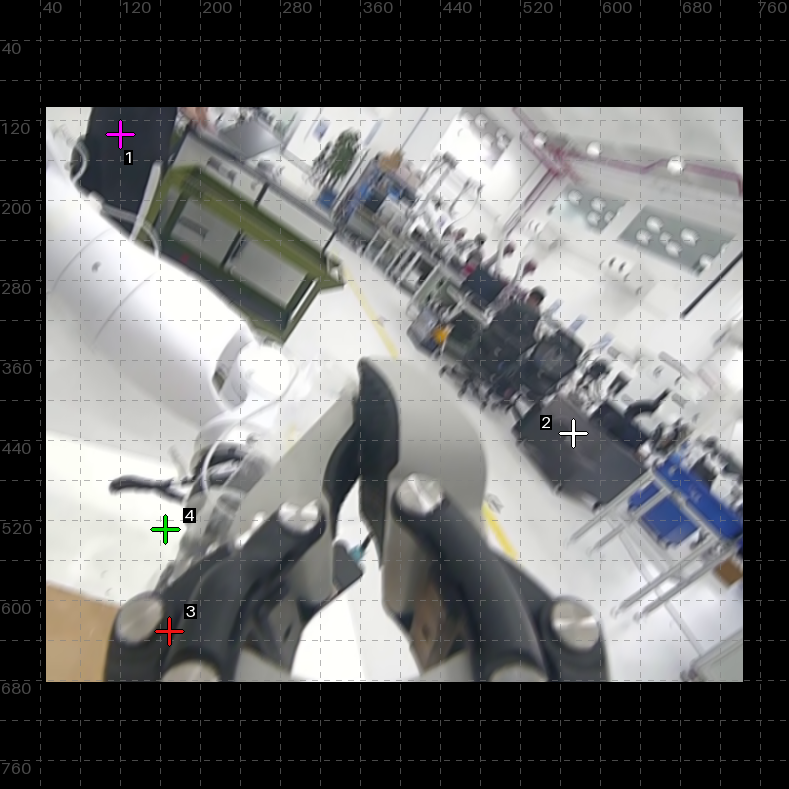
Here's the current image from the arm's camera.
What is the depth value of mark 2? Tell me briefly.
Roughly 12.5 ft from the viewpoint.
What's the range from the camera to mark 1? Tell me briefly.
Close to 4.7 ft.
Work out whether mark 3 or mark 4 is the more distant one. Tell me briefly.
mark 4
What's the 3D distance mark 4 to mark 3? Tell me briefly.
Just about 1.9 ft.
